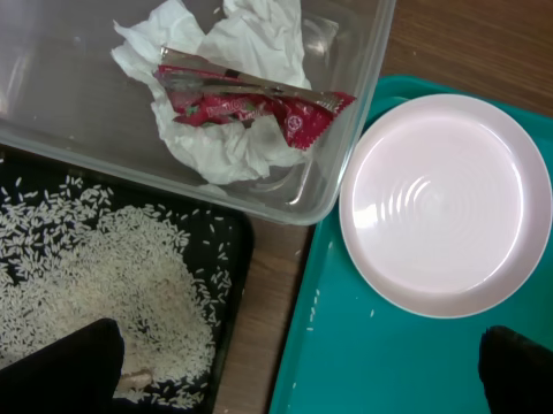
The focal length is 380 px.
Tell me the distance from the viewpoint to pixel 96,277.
0.310 m.
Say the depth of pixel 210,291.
0.314 m.
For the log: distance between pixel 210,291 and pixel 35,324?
0.139 m.
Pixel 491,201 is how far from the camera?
0.319 m.
